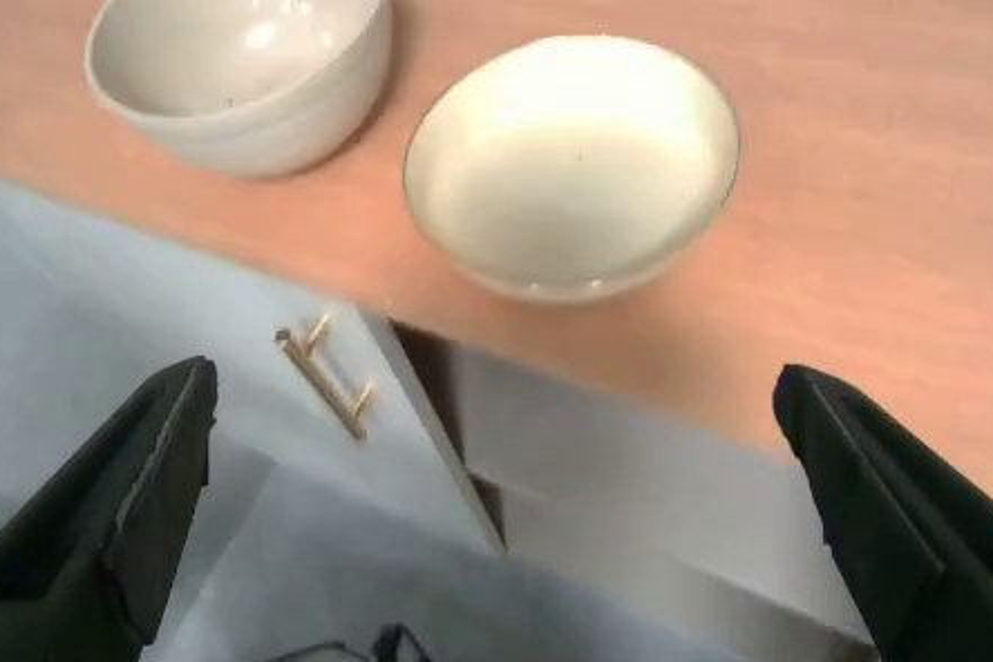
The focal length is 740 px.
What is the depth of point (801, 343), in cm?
29.0
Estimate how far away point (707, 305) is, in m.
0.30
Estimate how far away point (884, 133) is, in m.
0.33
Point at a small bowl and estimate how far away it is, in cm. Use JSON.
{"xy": [571, 157], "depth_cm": 35.0}
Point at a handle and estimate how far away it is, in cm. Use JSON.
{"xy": [298, 347], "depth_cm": 44.5}
